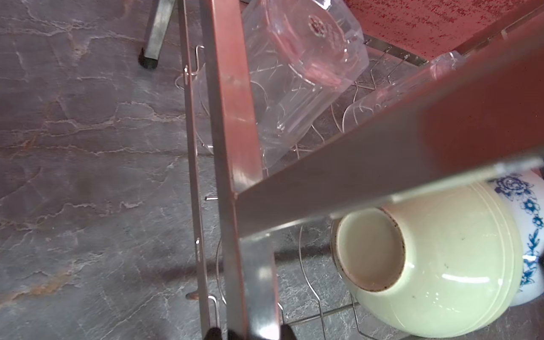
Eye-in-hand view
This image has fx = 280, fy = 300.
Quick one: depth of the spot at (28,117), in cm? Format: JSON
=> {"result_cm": 18.6}
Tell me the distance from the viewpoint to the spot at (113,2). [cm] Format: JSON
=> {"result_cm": 24.8}
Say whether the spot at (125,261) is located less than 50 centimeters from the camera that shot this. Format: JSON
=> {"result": true}
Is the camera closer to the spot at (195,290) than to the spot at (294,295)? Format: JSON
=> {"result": true}
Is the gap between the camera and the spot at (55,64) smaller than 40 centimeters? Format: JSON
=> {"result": true}
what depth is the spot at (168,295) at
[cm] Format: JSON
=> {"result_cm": 20.2}
